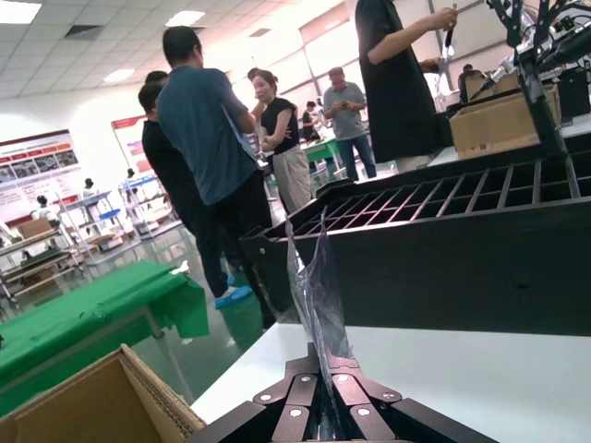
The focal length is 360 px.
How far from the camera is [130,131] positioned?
7.484 meters

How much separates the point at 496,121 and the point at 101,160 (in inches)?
294.85

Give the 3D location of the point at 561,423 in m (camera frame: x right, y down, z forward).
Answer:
(0.230, 0.175, 0.308)

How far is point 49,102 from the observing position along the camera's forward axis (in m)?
6.857

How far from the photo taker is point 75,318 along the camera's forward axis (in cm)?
105.6

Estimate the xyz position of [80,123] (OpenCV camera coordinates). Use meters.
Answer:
(-4.214, -1.913, 7.102)

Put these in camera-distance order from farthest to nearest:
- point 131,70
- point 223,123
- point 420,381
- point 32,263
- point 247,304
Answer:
point 131,70, point 32,263, point 247,304, point 223,123, point 420,381

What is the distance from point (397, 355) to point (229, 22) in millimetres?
7779

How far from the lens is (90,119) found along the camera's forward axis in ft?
23.638

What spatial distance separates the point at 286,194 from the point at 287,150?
0.318 m

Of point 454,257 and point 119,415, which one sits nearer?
point 119,415

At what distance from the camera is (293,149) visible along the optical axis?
2.655 metres

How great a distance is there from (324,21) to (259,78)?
583.0 cm

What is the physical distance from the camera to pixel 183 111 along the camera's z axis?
1619 millimetres

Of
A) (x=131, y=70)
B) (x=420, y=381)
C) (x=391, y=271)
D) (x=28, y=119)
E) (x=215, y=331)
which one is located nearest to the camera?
(x=420, y=381)

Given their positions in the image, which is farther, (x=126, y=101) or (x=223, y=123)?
(x=126, y=101)

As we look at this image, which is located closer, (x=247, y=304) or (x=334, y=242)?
(x=334, y=242)

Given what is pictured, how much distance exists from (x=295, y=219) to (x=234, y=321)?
5.988 feet

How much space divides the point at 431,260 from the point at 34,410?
423mm

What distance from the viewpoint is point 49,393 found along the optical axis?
30.8 cm

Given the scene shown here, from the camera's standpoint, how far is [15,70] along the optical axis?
5985mm

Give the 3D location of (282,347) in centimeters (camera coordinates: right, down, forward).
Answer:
(-1.8, 20.0, 56.7)

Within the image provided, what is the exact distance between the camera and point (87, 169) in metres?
6.981
